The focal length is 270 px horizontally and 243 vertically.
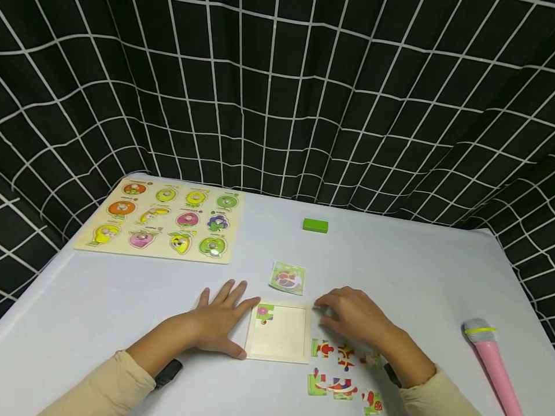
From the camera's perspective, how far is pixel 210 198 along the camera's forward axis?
2.271 ft

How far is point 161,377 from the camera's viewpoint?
397mm

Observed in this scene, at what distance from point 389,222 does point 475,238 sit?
24.8cm

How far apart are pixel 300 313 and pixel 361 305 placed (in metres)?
0.137

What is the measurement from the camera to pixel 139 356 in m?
0.357

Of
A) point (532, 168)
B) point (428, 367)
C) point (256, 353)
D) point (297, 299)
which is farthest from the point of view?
point (532, 168)

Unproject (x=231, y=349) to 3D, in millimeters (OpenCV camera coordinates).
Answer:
(-71, 244, 437)

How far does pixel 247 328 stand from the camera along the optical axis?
19.36 inches

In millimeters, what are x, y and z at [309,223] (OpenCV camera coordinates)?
(76, 41, 652)

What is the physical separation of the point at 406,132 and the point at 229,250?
449 mm

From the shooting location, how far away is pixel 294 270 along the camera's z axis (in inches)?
22.83

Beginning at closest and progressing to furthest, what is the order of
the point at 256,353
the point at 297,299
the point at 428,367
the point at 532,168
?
1. the point at 428,367
2. the point at 256,353
3. the point at 297,299
4. the point at 532,168

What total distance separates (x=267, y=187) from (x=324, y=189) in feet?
0.478

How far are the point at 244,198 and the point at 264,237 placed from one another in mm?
141

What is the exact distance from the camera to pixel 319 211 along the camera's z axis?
703mm

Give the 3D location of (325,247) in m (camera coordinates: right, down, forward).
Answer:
(0.110, 0.100, 0.627)

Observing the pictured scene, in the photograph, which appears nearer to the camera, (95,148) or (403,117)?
(403,117)

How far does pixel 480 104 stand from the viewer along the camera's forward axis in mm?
468

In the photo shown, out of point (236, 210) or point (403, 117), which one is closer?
point (403, 117)

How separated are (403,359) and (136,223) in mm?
570

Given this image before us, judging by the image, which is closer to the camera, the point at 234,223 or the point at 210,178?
the point at 234,223

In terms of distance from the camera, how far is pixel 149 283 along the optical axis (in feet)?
1.770

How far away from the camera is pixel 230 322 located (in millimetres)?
451
